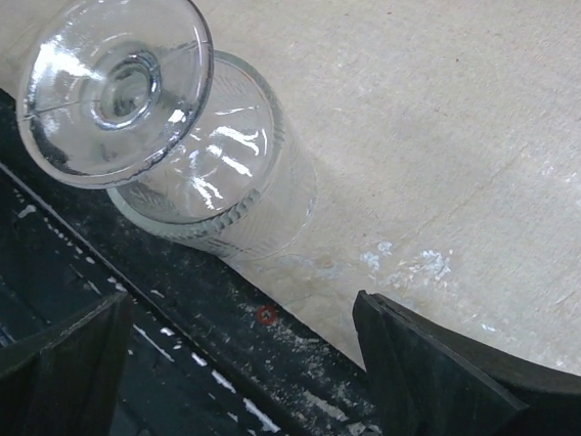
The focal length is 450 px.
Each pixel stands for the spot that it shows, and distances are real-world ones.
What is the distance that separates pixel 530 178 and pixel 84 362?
0.176 meters

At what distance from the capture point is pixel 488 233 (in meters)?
0.186

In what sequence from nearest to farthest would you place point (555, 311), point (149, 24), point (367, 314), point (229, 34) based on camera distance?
1. point (149, 24)
2. point (367, 314)
3. point (555, 311)
4. point (229, 34)

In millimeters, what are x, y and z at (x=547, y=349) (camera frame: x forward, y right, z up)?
(173, 95, -49)

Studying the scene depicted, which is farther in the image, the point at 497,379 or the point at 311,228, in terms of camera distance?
the point at 311,228

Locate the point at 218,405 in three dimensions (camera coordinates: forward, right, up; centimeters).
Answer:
(19.2, -3.2, -8.2)

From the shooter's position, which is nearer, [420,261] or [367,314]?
[367,314]

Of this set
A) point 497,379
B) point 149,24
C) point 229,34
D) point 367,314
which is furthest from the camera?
point 229,34

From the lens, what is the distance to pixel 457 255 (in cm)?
18.7

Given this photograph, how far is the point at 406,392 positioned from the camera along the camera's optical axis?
0.352 feet

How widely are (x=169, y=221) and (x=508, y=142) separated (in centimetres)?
14.3

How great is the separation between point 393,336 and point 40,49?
0.119 meters

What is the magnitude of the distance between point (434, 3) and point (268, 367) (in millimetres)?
184

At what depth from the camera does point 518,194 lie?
0.187 meters

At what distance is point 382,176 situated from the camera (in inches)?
7.88

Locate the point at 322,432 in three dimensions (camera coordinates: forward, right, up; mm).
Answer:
(185, 13, -89)

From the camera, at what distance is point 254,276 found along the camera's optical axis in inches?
7.93

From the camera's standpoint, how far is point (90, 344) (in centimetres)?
10.6

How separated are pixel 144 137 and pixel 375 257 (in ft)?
0.394

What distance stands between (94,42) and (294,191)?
8.8 centimetres

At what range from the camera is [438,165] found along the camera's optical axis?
0.196 m

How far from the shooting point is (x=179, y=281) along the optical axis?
0.714ft

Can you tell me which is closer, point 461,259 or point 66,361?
point 66,361
